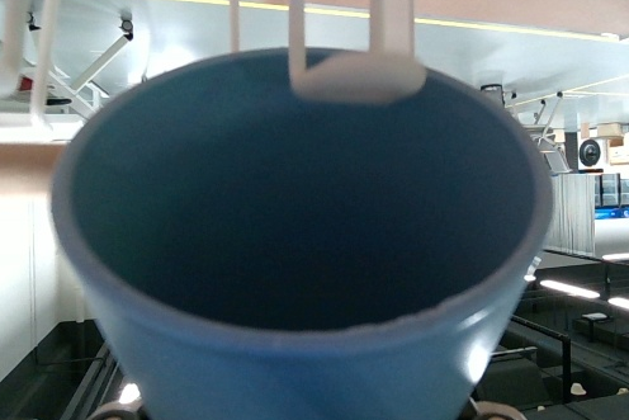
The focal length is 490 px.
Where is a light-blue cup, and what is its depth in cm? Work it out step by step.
Location: (307, 378)
Opposite edges: (71, 263), (529, 263)
Apparent span = 529 − 71 = 458 px
Real span ≈ 7.2 cm
Depth = focal length × real span ÷ apparent span = 490 × 7.2 ÷ 458 = 7.7 cm
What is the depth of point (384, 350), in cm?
7.1
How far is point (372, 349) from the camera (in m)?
0.071
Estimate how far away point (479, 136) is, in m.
0.116
